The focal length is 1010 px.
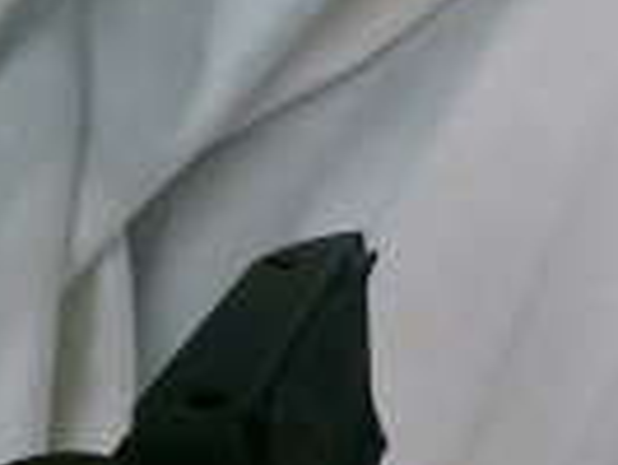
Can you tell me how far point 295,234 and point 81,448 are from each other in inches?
2.36

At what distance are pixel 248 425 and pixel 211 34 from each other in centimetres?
13.4

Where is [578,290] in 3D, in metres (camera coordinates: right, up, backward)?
(0.052, -0.011, -0.190)

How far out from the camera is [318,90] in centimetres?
22.9

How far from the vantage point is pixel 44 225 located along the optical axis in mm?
199

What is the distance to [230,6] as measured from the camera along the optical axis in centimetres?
19.8

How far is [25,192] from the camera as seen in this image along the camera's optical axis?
0.651 feet

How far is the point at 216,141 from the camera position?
0.227 m

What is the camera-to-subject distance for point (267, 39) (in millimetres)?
198

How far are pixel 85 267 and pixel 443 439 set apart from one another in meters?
0.076

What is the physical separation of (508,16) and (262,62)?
0.053 m

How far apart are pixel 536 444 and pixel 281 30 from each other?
0.091 meters

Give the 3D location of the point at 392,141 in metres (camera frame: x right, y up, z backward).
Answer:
(0.018, 0.019, -0.219)

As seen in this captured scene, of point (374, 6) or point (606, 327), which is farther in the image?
point (374, 6)

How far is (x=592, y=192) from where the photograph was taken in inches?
7.64

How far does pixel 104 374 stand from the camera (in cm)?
20.7

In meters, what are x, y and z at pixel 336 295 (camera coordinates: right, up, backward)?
(0.003, -0.006, -0.100)

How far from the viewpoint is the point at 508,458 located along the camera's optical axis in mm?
189
